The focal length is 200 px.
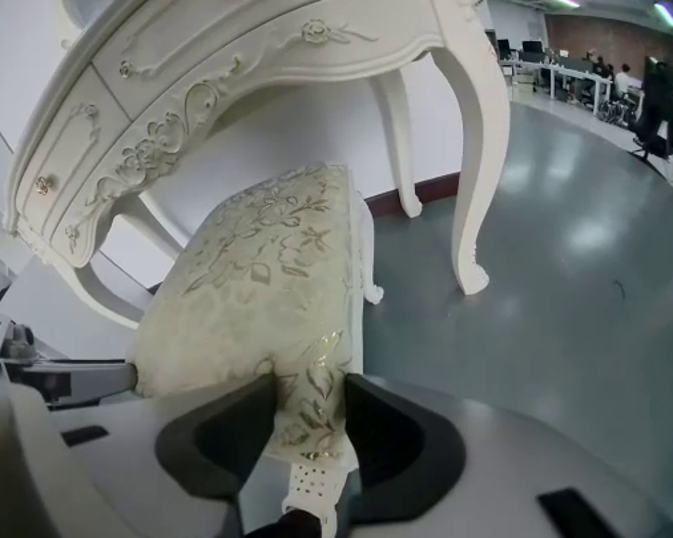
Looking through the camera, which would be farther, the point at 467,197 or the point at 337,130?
the point at 337,130

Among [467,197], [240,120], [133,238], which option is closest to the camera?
[467,197]

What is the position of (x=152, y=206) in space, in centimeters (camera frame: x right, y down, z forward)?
(-74.9, -27.0, 61.0)

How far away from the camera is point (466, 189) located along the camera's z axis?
322 millimetres

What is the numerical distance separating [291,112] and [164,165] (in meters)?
0.465

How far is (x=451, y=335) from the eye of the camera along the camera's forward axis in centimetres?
46.8

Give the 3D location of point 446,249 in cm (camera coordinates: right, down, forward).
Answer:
(36.1, -6.6, 63.2)

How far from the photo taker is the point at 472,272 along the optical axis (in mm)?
469

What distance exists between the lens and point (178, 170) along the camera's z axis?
545 millimetres

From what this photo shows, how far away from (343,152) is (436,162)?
0.350 metres

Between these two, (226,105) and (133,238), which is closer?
(226,105)

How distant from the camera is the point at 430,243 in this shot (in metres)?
0.664

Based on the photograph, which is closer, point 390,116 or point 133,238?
point 390,116

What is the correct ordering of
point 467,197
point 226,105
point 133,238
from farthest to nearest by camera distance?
point 133,238, point 467,197, point 226,105

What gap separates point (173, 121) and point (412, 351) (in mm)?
633

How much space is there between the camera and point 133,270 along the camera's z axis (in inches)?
32.51

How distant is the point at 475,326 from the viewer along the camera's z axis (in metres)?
0.459

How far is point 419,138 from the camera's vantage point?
1.991ft

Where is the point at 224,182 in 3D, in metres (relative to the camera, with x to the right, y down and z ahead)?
(-0.395, -0.317, 0.622)

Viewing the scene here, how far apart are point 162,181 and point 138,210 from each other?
0.469ft

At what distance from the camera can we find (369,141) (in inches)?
24.26

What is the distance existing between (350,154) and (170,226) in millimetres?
796

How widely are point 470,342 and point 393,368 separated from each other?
203mm
